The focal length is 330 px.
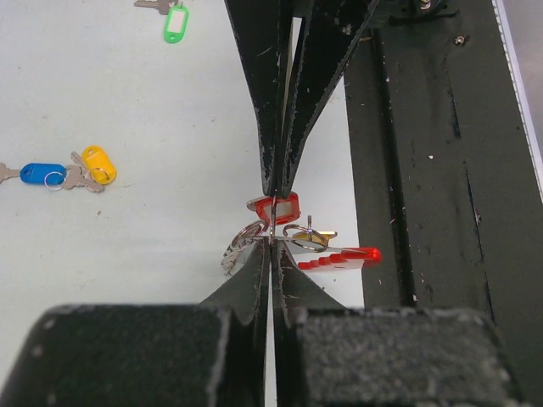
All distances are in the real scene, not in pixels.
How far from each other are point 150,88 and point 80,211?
14.7 cm

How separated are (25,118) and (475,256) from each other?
0.471 m

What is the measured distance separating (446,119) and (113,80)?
0.349 metres

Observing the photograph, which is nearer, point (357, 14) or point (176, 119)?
point (357, 14)

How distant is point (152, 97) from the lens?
350 mm

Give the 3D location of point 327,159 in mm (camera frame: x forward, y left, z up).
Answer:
(318, -51, 44)

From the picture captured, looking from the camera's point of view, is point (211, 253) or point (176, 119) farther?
point (176, 119)

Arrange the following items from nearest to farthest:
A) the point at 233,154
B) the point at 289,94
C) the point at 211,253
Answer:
the point at 289,94
the point at 211,253
the point at 233,154

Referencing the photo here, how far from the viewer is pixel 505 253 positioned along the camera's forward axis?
0.918 feet

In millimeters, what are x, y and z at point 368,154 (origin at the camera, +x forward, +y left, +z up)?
(321, -91, 50)

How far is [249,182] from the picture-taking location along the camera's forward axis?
31.7 cm

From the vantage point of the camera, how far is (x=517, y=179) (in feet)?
0.969

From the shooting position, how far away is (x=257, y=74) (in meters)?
0.108

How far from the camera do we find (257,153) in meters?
0.324

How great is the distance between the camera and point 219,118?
33.7 cm

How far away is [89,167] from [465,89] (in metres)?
0.379

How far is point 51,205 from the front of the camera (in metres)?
0.327

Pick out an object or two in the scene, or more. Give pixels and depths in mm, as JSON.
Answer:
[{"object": "black base rail", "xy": [441, 170], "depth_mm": 304}, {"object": "red tag", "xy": [284, 206], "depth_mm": 156}, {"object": "green-tagged key", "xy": [173, 22], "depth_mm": 369}]
